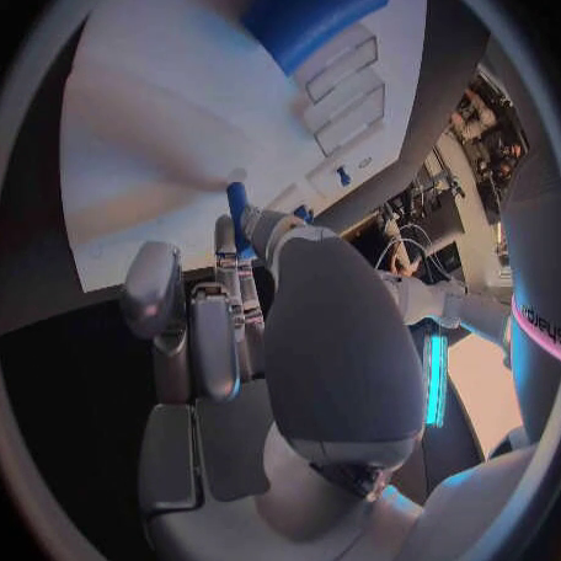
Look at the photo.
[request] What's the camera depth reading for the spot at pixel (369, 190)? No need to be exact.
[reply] about 36 centimeters
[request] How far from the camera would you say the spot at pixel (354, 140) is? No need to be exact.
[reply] about 15 centimeters
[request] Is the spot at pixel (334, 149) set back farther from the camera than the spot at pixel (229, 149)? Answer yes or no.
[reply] yes
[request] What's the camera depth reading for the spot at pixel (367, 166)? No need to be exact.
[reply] about 22 centimeters
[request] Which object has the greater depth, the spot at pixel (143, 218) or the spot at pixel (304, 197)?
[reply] the spot at pixel (304, 197)
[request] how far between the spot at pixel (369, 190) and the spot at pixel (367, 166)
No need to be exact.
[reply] about 17 centimeters
